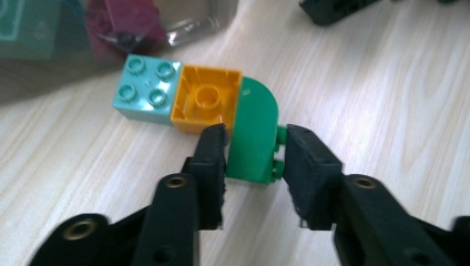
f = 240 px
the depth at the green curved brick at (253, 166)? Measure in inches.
3.9

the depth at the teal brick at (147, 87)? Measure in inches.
5.0

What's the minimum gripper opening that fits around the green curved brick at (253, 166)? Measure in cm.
2.1

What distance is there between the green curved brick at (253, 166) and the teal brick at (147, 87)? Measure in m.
0.072

